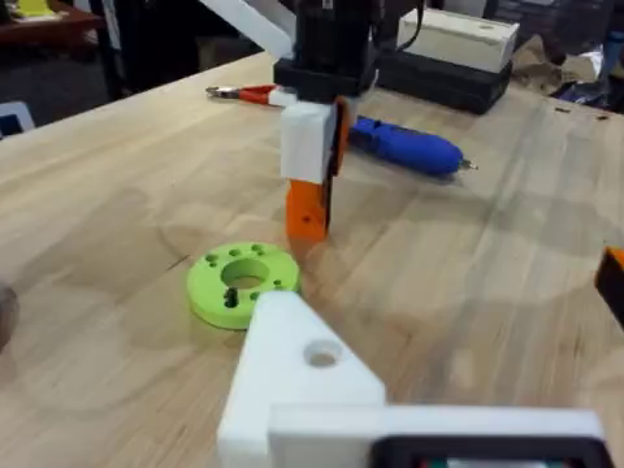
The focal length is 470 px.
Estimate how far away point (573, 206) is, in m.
0.579
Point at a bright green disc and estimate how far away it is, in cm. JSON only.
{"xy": [259, 261], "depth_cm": 39.9}
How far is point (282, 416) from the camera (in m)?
0.103
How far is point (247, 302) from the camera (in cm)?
35.9
